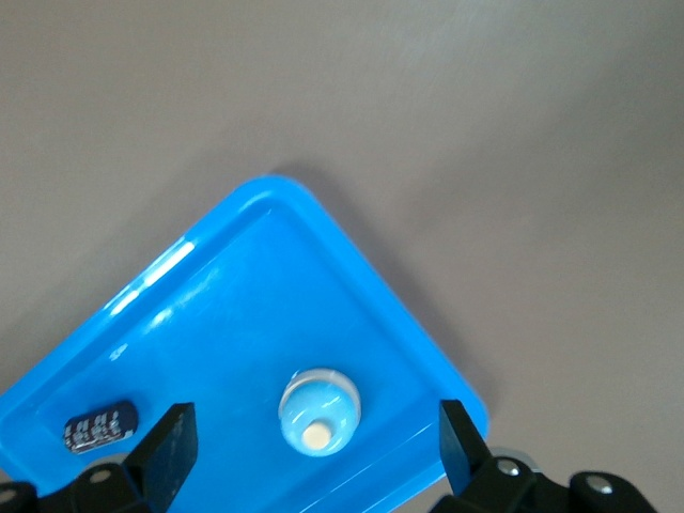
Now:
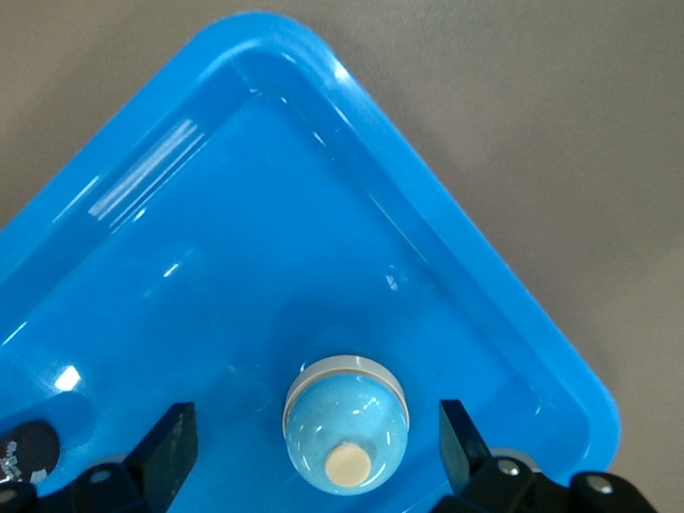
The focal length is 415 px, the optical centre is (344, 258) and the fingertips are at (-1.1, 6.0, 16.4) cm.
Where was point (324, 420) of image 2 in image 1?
[304, 409]
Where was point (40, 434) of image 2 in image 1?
[127, 408]
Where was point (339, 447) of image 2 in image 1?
[312, 425]
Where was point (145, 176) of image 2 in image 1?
[204, 259]
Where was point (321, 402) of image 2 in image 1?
[303, 397]
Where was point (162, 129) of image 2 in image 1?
[216, 236]
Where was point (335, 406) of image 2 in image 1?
[311, 400]
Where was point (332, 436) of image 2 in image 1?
[309, 418]
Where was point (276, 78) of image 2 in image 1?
[281, 207]
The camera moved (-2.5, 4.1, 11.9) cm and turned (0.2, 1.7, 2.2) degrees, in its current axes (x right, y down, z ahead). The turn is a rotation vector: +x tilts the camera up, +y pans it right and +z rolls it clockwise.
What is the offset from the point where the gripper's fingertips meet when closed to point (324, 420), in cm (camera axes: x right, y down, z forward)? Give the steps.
Match in image 1: (304, 409)
Lens distortion: small
Without the rotation = (304, 409) rotated by (-0.2, -1.7, -2.2) degrees = (297, 413)
Disparity in x = 297 − 324 = -27 px
Pixels from centre = 297 − 344 = -47 px
Depth = (focal length × move right − pixels from centre × move ahead) / disparity = (415 × (-2.5) − (-47) × 11.9) / (-27) = (-1037.5 − (-559.3)) / (-27) = -478.2 / (-27) = 17.7 cm
Right of the camera = (x − centre x) × depth / focal length = (324 − 344) × 17.7 / 415 = -0.9 cm
Down from the camera = (y − centre y) × depth / focal length = (420 − 258) × 17.7 / 415 = 6.9 cm
From the fingertips = (right, down, depth) − fingertips = (-0.9, 6.9, 17.7) − (-1.1, 6.0, 16.4) = (0.2, 0.9, 1.3) cm
Between the fingers? maybe
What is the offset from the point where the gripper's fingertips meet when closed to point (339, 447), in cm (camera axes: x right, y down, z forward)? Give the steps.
Match in image 1: (312, 425)
Lens distortion: small
Without the rotation = (312, 425) rotated by (-0.2, -1.7, -2.2) degrees = (306, 428)
Disparity in x = 306 − 339 = -33 px
Pixels from centre = 306 − 344 = -38 px
Depth = (focal length × move right − pixels from centre × move ahead) / disparity = (415 × (-2.5) − (-38) × 11.9) / (-33) = (-1037.5 − (-452.2)) / (-33) = -585.3 / (-33) = 17.7 cm
Right of the camera = (x − centre x) × depth / focal length = (339 − 344) × 17.7 / 415 = -0.2 cm
Down from the camera = (y − centre y) × depth / focal length = (447 − 258) × 17.7 / 415 = 8.1 cm
From the fingertips = (right, down, depth) − fingertips = (-0.2, 8.1, 17.7) − (-1.1, 6.0, 16.4) = (0.9, 2.1, 1.3) cm
Between the fingers? no
